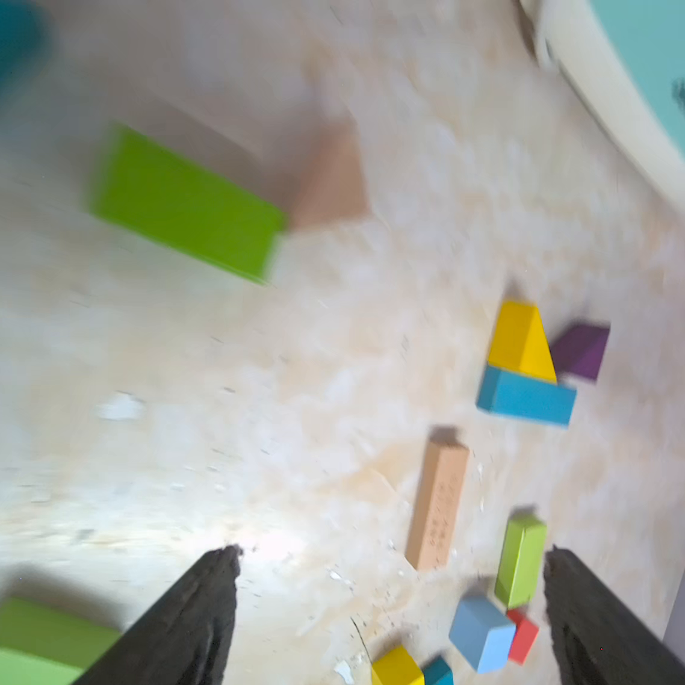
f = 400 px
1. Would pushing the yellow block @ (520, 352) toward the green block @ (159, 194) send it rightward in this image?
no
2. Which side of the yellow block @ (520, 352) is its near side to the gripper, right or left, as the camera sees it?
left
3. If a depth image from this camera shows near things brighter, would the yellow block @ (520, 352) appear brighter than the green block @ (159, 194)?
no
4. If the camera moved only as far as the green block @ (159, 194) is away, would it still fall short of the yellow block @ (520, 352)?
yes
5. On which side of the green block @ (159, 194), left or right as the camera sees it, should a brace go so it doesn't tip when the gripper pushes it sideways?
left
